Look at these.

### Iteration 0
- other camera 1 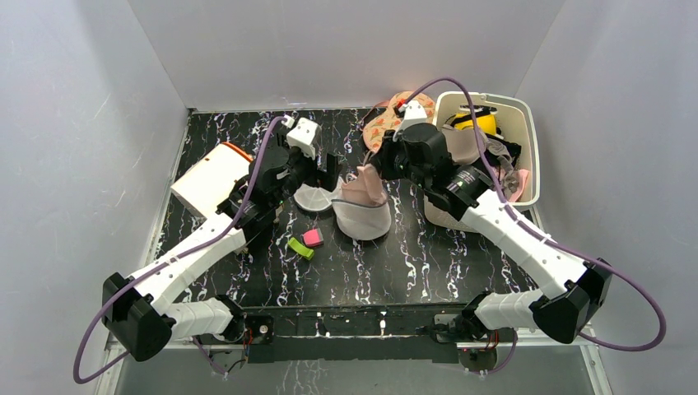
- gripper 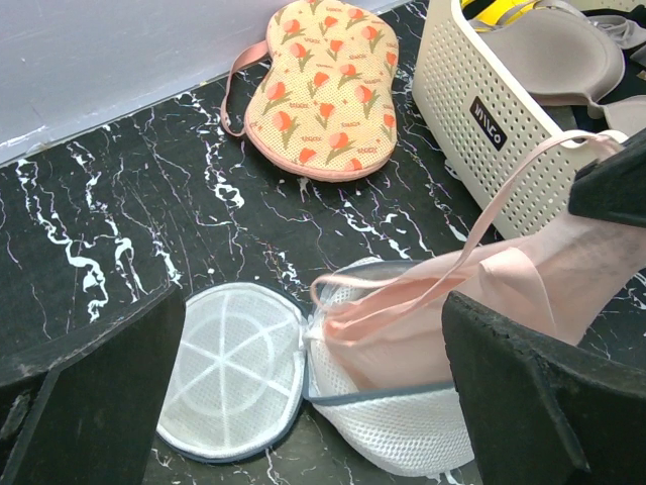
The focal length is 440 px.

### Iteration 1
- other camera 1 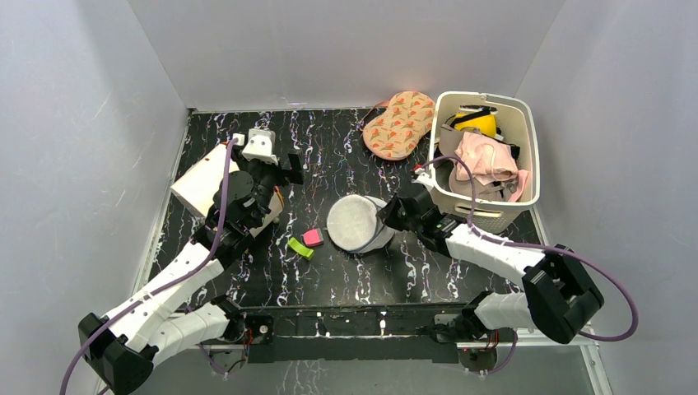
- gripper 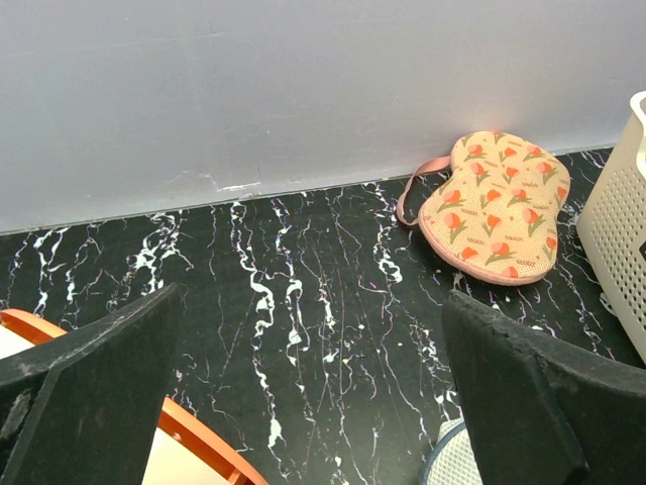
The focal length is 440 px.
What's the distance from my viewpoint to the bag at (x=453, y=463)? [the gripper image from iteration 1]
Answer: 38.0cm
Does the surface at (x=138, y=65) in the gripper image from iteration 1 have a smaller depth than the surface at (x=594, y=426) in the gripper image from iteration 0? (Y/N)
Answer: N
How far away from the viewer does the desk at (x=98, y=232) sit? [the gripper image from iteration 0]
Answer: 47.0cm
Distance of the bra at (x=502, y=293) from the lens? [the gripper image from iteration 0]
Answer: 18.8cm
